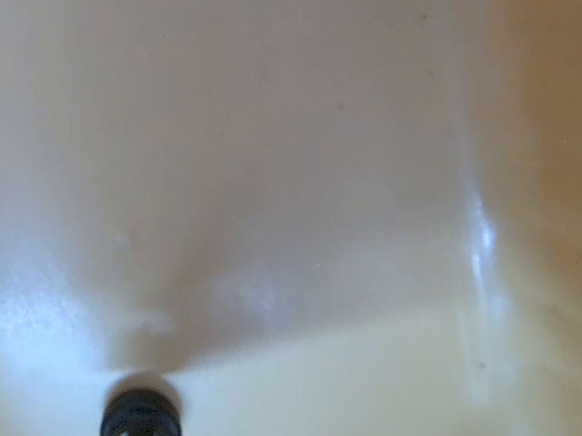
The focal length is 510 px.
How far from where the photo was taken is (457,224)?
113 millimetres

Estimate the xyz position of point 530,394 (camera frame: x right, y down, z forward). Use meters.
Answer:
(0.047, 0.034, 0.130)

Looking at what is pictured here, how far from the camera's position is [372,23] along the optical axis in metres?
0.094

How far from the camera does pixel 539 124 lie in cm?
9.9

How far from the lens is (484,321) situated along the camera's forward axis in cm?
12.3

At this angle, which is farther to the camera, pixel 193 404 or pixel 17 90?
pixel 193 404

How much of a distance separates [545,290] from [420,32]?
0.170 ft

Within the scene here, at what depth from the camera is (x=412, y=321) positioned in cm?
11.9

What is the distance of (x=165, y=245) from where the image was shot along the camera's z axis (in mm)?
99

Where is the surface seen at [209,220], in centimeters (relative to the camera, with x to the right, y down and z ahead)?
(-1.6, 0.1, 9.9)

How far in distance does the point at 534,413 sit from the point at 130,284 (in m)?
0.090

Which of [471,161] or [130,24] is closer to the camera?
[130,24]

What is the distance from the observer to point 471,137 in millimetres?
106

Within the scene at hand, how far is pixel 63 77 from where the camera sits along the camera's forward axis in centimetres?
8.2

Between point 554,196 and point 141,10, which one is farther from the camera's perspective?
point 554,196

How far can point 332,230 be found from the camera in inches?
4.20

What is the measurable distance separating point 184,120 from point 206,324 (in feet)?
0.135

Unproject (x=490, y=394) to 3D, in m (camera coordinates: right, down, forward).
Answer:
(0.040, 0.036, 0.131)

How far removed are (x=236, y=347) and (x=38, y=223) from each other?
0.159 feet
